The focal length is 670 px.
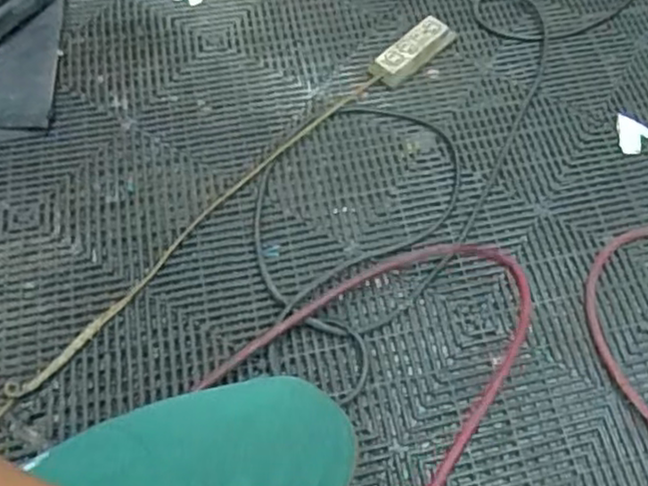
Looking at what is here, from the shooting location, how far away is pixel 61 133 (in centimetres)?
107.0

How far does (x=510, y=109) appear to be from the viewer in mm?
1032

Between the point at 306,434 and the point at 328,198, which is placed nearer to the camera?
the point at 306,434

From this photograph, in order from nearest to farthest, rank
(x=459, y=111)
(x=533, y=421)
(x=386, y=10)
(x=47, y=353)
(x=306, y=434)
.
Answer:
(x=306, y=434)
(x=533, y=421)
(x=47, y=353)
(x=459, y=111)
(x=386, y=10)

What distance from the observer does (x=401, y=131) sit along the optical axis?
1028 millimetres

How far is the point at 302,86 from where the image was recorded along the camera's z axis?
109.0 centimetres

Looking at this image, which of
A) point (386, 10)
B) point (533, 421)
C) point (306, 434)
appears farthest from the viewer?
point (386, 10)

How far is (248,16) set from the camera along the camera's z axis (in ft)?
3.77

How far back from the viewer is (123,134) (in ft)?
3.51

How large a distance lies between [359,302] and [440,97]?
37.1 cm

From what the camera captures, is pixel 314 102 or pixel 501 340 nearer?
pixel 501 340

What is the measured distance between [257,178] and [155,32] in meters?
0.35

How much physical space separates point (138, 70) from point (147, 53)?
1.42 inches

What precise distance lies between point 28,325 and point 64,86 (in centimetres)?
38.8

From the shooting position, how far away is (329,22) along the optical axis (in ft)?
3.76

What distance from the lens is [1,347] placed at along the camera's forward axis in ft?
3.00

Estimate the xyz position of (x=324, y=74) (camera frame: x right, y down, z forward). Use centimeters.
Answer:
(0.4, -27.3, 110.4)

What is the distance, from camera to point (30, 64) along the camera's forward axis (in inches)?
43.90

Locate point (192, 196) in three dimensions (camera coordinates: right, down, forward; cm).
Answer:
(-18.1, -6.7, 101.1)

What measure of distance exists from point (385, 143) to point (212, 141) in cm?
25.9

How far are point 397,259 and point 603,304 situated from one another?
0.29 m

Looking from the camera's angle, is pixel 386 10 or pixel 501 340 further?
pixel 386 10

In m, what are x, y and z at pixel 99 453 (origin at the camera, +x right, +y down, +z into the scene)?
(-0.155, 0.149, 0.513)
